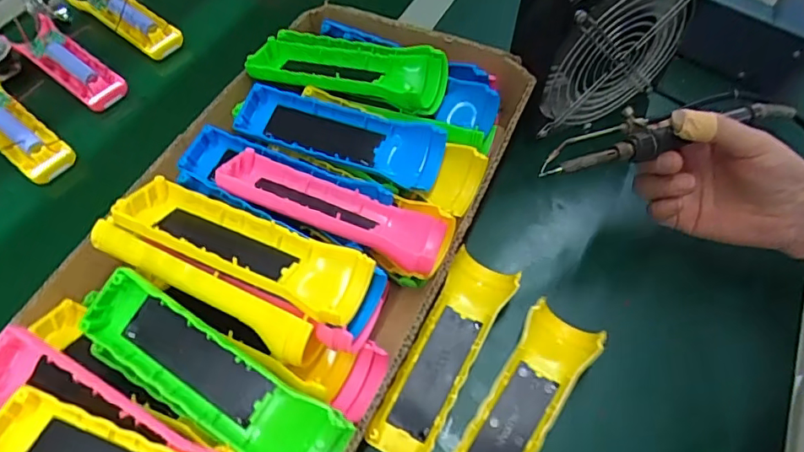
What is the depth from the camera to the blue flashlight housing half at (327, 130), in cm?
38.4
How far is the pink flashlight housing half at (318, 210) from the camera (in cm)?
35.4
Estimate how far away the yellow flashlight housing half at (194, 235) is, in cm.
31.4
